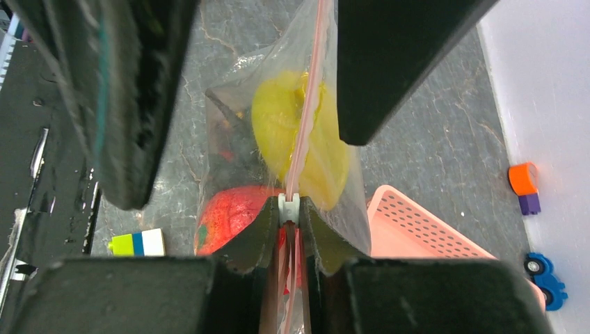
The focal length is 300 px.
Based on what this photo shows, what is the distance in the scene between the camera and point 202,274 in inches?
1.44

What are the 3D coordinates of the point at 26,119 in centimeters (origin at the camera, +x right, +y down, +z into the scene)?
(-30.7, -5.6, 34.3)

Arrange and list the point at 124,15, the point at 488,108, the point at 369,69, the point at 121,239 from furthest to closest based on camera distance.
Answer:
the point at 488,108, the point at 121,239, the point at 369,69, the point at 124,15

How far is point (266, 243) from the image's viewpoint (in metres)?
0.088

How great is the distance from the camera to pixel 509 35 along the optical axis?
0.663 m

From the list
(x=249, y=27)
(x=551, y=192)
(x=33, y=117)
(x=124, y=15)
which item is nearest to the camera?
(x=124, y=15)

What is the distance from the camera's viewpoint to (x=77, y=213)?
336 mm

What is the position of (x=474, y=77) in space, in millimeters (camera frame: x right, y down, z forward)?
(389, -194, 642)

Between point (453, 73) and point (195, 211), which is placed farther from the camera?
point (453, 73)

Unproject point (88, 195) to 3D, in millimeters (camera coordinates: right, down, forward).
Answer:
(-237, 32, 345)

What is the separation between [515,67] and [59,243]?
85.5cm

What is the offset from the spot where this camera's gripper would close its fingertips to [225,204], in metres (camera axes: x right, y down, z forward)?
(-0.036, 0.003, 0.014)

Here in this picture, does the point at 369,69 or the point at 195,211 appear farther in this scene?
the point at 195,211

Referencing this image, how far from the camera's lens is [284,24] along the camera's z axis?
0.513m

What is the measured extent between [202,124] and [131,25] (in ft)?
1.291

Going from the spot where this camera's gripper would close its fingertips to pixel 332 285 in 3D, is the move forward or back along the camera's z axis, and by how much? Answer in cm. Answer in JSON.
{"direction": "back", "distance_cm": 10.5}

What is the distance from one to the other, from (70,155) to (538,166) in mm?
776

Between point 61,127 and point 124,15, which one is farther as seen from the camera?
point 61,127

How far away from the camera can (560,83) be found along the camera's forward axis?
561 mm

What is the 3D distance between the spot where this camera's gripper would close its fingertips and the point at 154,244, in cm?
24.0

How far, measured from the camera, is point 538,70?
600mm

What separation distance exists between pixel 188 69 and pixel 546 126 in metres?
0.660

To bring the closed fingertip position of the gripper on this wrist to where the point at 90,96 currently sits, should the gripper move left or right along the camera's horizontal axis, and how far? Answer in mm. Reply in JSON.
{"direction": "left", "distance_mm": 32}

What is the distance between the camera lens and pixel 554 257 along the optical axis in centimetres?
54.4

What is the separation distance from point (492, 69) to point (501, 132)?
0.528 ft

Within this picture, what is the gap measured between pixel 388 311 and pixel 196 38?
0.495m

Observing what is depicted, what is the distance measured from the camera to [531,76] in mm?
611
